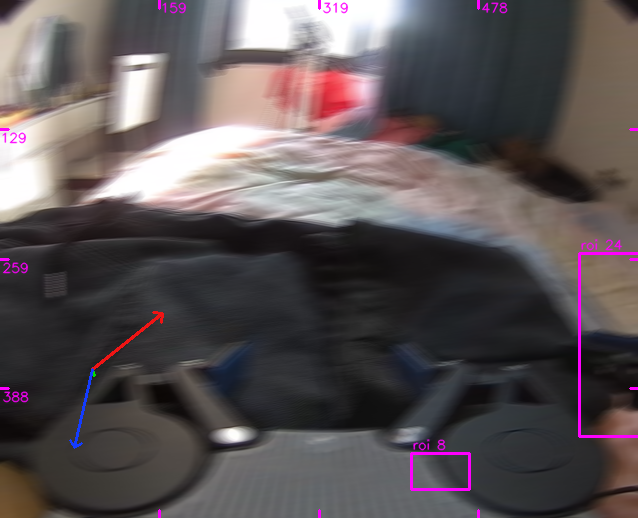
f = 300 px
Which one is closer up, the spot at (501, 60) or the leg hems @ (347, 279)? The spot at (501, 60) and the leg hems @ (347, 279) differ in depth, and the closer of them is the leg hems @ (347, 279).
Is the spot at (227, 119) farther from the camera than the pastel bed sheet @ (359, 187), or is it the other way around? As for the spot at (227, 119) and the pastel bed sheet @ (359, 187), the farther away is the spot at (227, 119).
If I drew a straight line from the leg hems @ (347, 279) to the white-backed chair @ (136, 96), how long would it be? The real-world distance between the leg hems @ (347, 279) and the white-backed chair @ (136, 96) is approximately 140.6 cm.
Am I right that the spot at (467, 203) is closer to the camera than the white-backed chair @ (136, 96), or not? Yes.
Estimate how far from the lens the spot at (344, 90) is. From the viewpoint of this photo, the spot at (344, 90) is 124.7 cm away.
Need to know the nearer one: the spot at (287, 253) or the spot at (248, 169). Comparing how far the spot at (287, 253) and the spot at (248, 169) are from the camera, the nearer is the spot at (287, 253).
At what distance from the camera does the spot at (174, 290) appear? The spot at (174, 290) sits 19.8 cm from the camera.
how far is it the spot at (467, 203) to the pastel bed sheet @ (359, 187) The 3D distance between the spot at (467, 203) and the pastel bed sheet @ (359, 187) comes to 23.6 cm.
